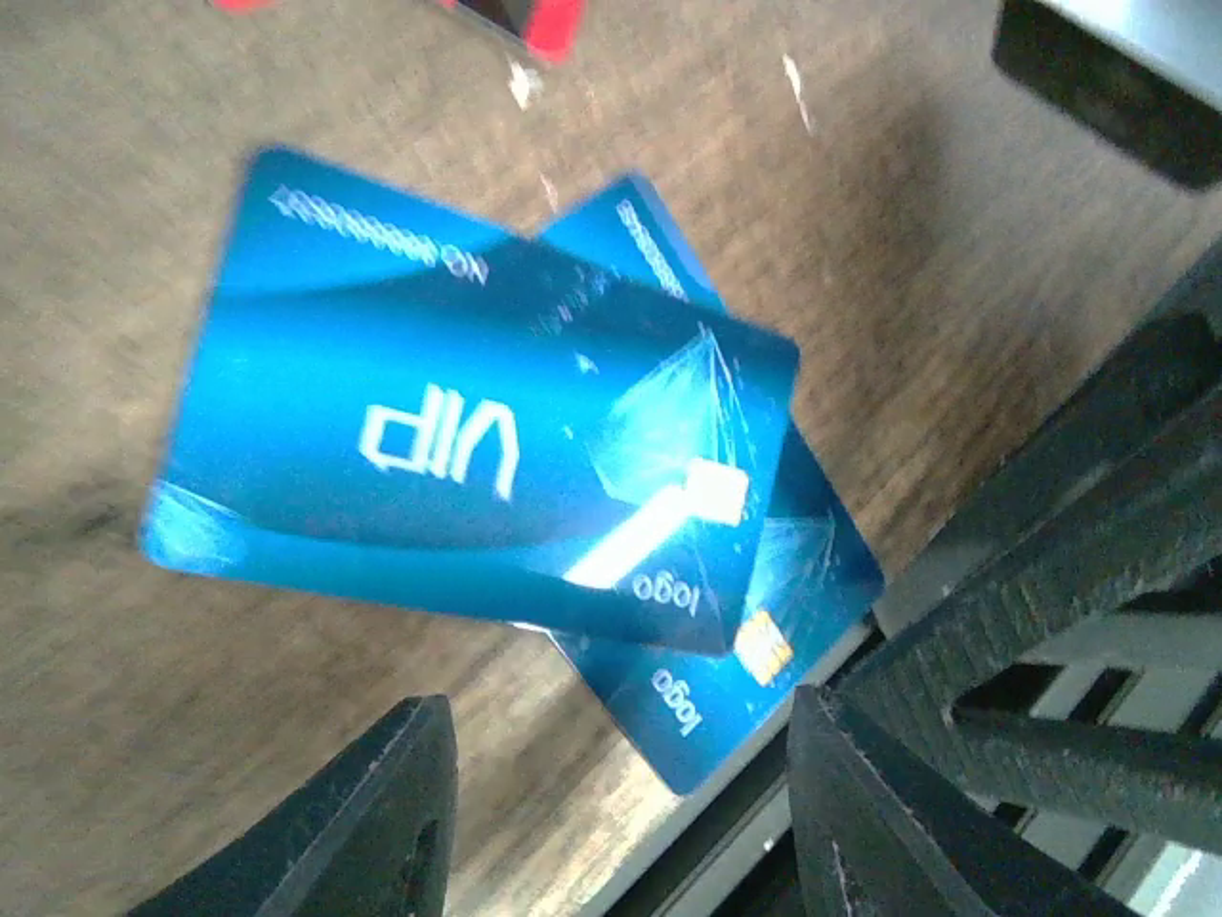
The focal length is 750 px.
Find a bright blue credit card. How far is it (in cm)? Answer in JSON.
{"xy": [440, 415], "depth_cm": 10.2}
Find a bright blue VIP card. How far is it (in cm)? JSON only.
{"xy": [684, 707], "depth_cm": 12.0}
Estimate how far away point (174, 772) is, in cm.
9.2
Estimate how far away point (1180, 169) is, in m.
0.117
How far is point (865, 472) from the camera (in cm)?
13.4
